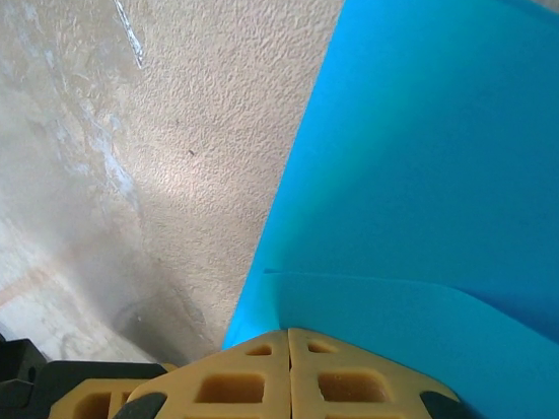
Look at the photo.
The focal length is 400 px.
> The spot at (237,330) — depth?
10.5 cm
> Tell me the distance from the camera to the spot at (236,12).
5.7 cm
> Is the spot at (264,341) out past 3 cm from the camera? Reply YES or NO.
YES
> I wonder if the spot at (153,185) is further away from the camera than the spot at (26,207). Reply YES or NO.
NO
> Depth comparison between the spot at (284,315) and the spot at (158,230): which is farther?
The spot at (158,230)
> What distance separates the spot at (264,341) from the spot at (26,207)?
15.1 cm
